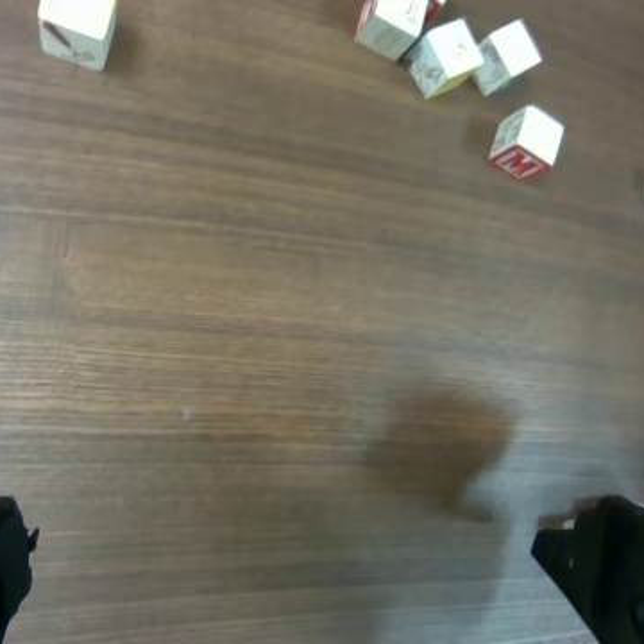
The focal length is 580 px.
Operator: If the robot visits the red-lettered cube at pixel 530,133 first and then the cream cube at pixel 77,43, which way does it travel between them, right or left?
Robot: Left
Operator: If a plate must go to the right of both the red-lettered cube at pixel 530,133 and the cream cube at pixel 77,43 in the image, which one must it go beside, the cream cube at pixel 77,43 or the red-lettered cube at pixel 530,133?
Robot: The red-lettered cube
